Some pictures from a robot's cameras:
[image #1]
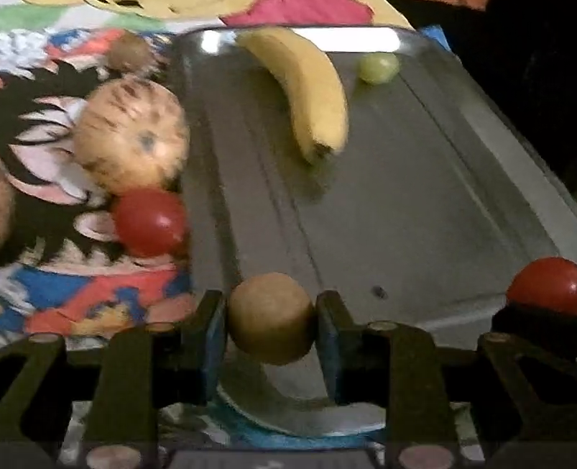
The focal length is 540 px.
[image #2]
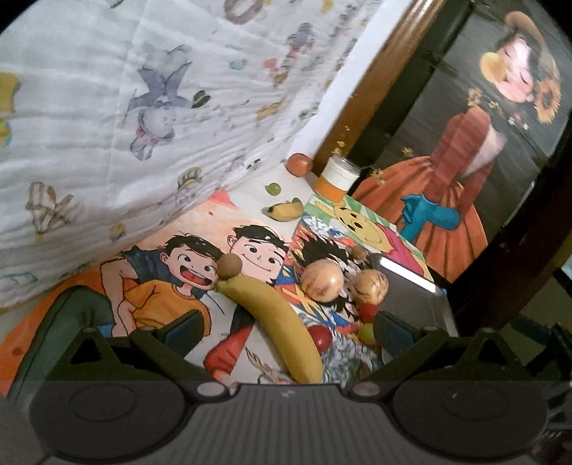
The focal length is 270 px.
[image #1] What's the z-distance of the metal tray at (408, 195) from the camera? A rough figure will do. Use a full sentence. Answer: The camera sees the metal tray at (408, 195) at a depth of 28 cm.
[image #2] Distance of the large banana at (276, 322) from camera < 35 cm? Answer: Yep.
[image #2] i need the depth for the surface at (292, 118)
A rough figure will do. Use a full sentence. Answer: Looking through the camera, the surface at (292, 118) is about 41 cm away.
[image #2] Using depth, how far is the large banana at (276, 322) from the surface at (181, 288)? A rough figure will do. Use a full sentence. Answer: As the crow flies, the large banana at (276, 322) to the surface at (181, 288) is 9 cm.
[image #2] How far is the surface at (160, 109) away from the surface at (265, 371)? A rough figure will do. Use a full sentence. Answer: distance from the surface at (160, 109) to the surface at (265, 371) is roughly 21 cm
